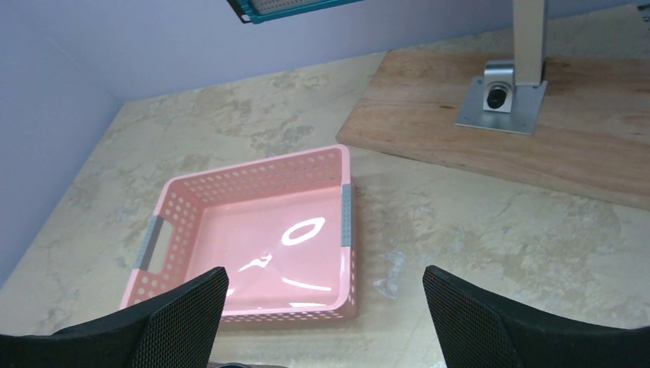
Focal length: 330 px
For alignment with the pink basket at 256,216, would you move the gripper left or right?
left

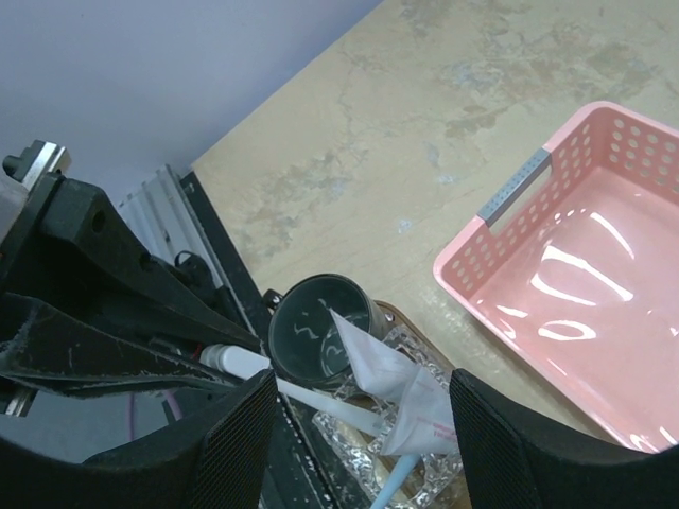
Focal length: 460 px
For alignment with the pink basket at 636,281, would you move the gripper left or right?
right

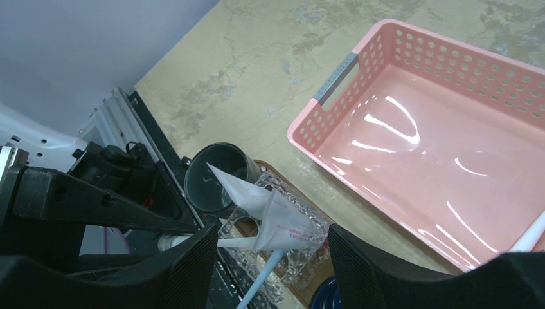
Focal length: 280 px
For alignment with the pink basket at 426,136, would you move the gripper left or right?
right

